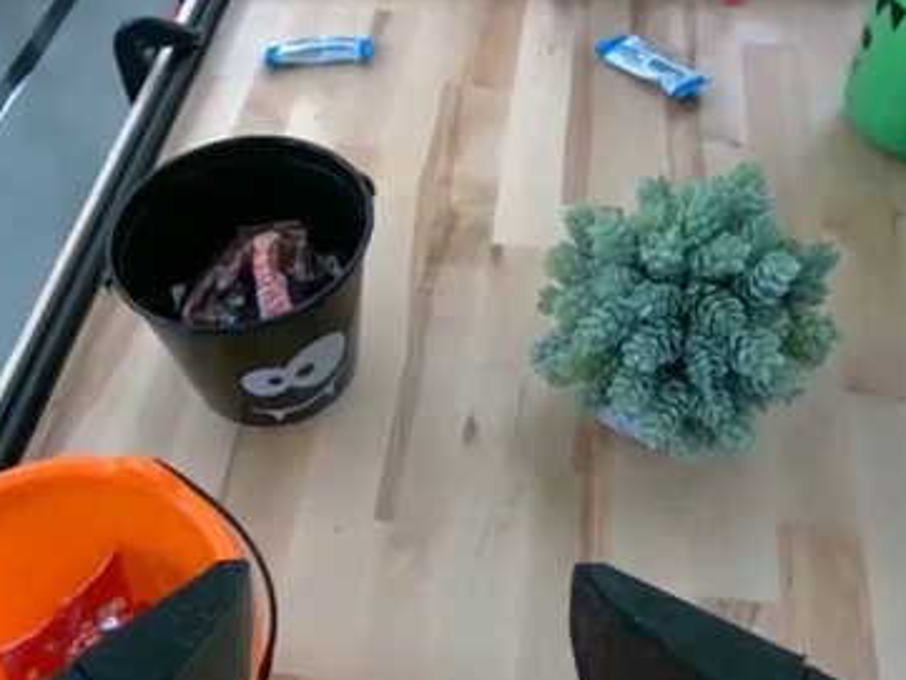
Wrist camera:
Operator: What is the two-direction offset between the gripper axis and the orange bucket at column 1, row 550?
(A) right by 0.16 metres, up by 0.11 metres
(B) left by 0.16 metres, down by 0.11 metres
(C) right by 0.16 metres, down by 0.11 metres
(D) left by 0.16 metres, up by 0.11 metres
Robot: (B) left by 0.16 metres, down by 0.11 metres
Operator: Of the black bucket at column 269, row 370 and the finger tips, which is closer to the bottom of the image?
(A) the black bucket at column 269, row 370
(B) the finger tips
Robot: (B) the finger tips
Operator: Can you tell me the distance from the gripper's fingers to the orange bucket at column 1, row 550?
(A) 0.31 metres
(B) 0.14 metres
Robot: (A) 0.31 metres
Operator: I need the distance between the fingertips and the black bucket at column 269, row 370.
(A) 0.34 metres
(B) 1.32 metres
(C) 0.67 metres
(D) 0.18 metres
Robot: (A) 0.34 metres
